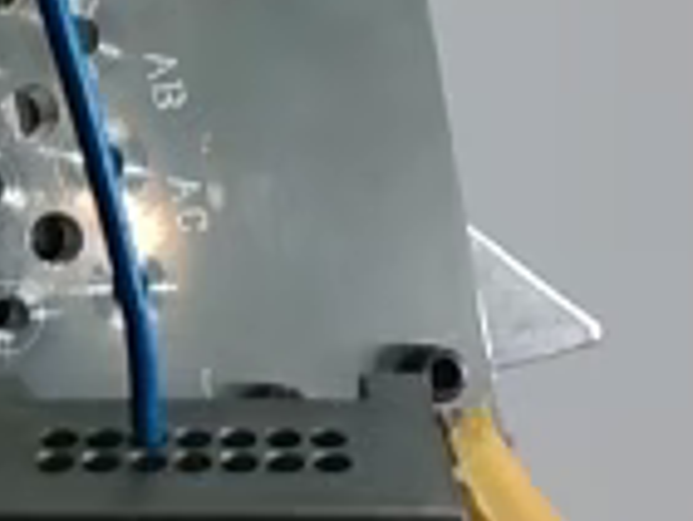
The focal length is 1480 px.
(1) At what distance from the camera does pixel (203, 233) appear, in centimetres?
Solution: Maybe 23 cm.
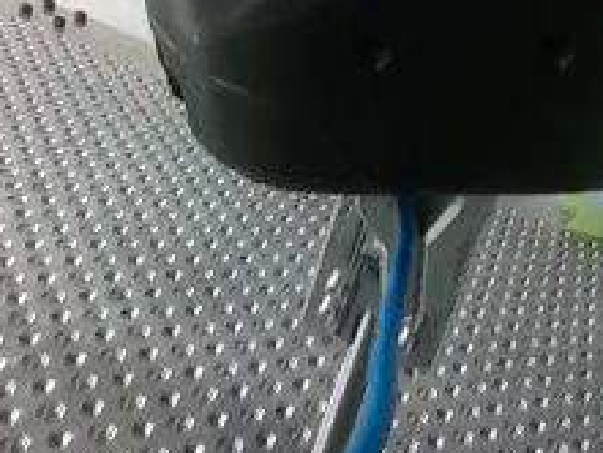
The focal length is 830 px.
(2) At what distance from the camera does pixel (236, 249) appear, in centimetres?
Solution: Maybe 43 cm.
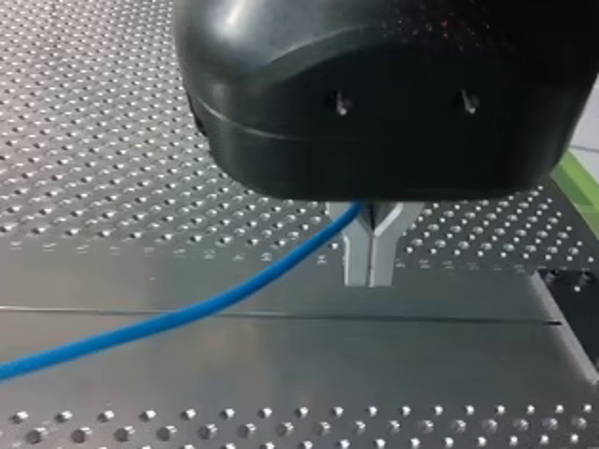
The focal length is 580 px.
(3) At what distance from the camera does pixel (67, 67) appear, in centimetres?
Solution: Maybe 57 cm.
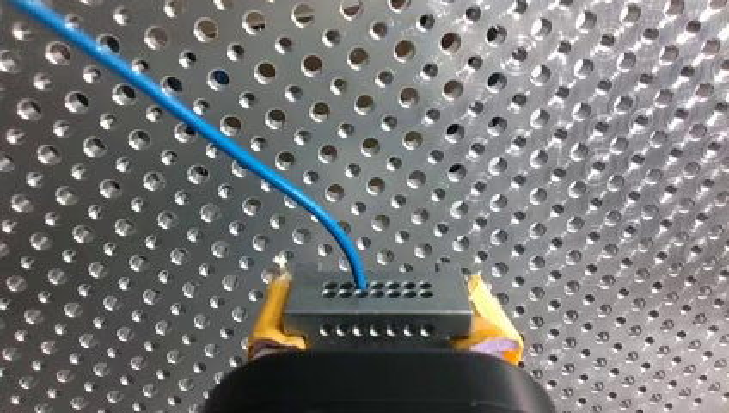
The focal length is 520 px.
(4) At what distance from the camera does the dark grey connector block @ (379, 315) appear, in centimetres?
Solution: Maybe 11 cm.
